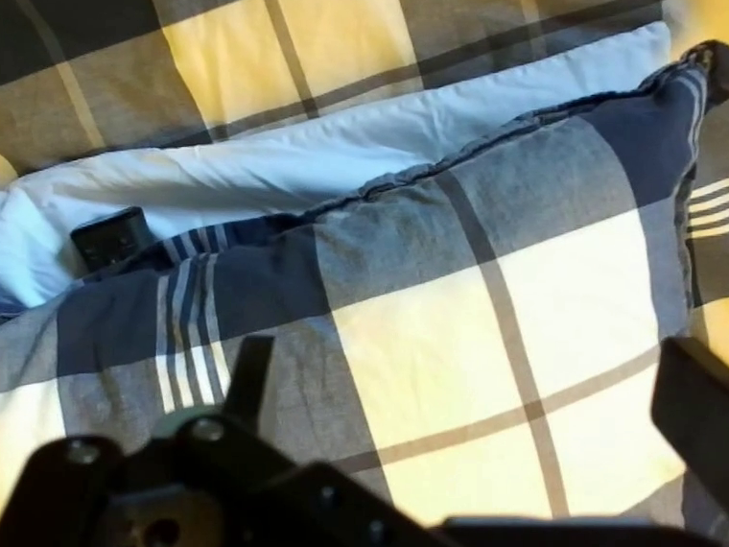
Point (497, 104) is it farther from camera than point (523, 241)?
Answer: Yep.
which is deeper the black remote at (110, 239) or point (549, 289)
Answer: Farther: the black remote at (110, 239)
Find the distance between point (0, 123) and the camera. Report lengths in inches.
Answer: About 19.5 inches.
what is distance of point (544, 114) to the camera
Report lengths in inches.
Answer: Somewhere near 15.7 inches.
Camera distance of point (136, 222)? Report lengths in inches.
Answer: Depth: 18.6 inches.
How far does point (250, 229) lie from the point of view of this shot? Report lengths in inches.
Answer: Somewhere near 16.3 inches.
